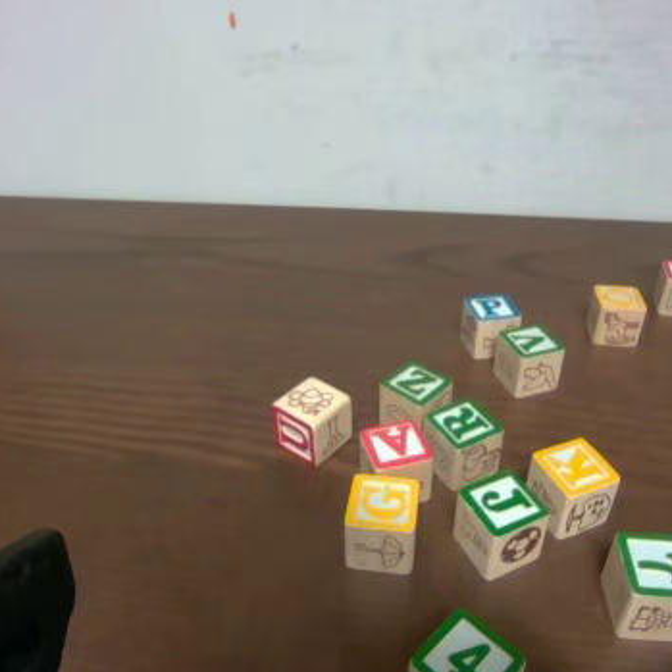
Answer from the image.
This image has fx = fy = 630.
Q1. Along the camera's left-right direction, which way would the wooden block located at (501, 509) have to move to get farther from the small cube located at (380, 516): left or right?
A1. right

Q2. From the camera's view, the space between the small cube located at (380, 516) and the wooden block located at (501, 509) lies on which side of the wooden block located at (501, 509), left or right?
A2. left

